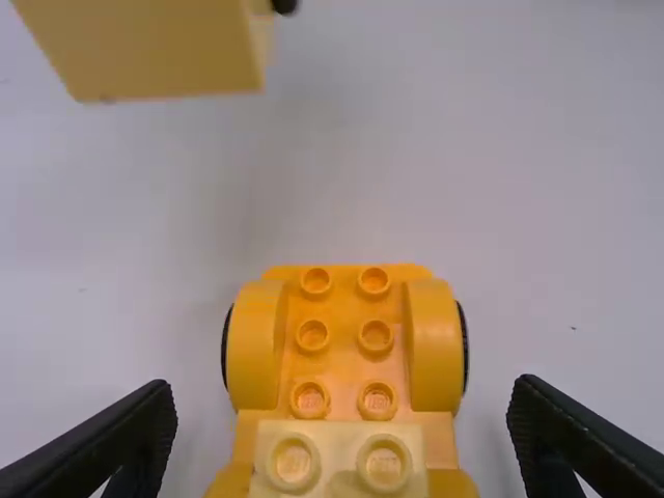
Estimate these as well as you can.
[INFO] Aim at the yellow block at pixel (111, 49) image vertical direction: Up.
